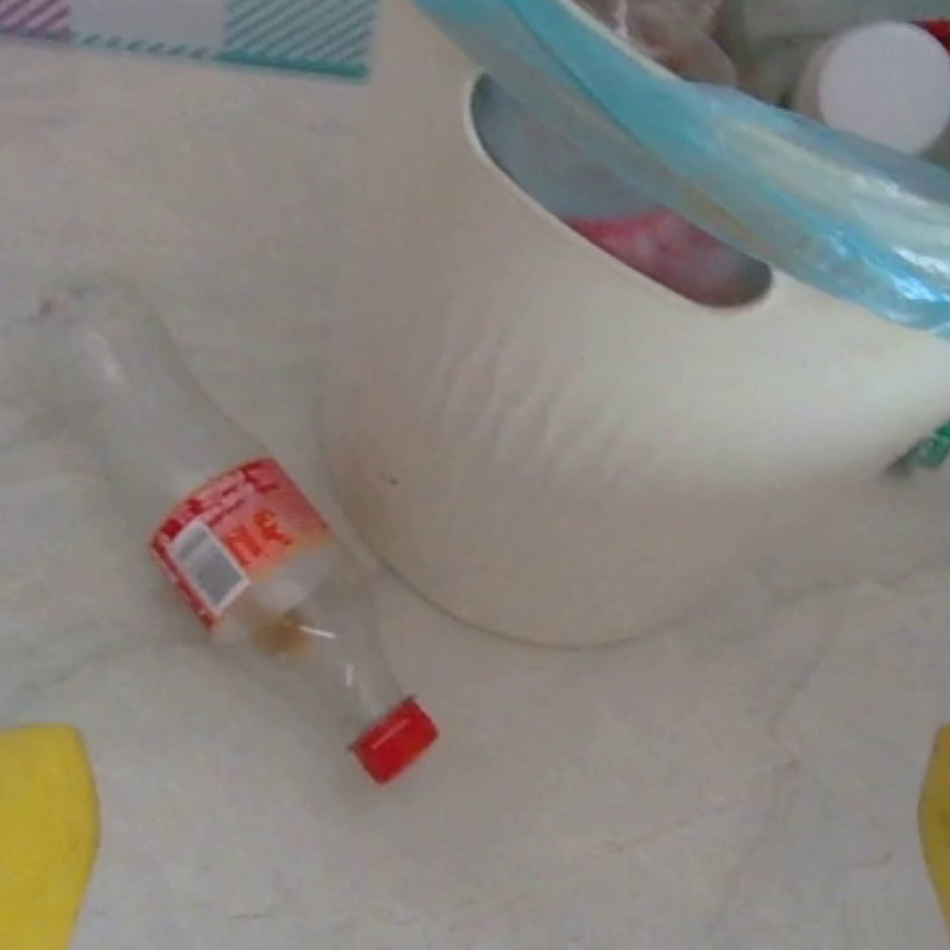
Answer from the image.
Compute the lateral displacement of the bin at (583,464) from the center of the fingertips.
26mm to the right.

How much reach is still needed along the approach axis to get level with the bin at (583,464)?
~217mm.

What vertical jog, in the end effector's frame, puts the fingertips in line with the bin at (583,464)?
94mm down.

